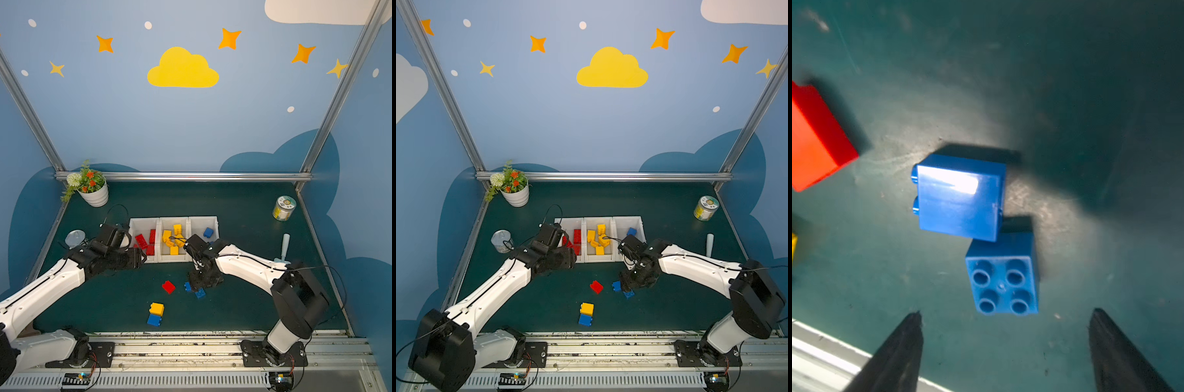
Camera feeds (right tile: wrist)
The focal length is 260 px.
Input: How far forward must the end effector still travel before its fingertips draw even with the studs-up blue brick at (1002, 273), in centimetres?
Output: 2.8
